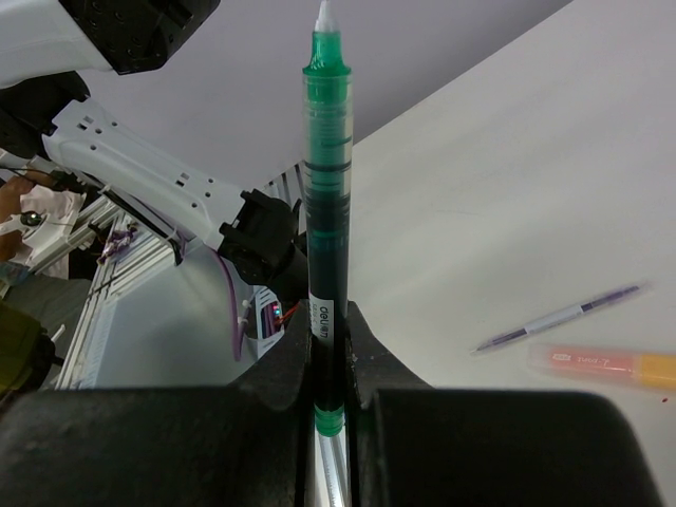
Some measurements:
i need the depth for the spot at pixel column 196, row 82 644 mm
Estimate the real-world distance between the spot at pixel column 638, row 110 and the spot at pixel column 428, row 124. 267 mm
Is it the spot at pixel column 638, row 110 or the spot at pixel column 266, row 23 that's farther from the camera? the spot at pixel column 266, row 23
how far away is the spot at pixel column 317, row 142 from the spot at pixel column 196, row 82 655 mm
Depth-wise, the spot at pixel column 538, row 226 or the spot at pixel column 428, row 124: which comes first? the spot at pixel column 538, row 226
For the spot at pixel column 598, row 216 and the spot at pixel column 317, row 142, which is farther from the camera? the spot at pixel column 598, row 216
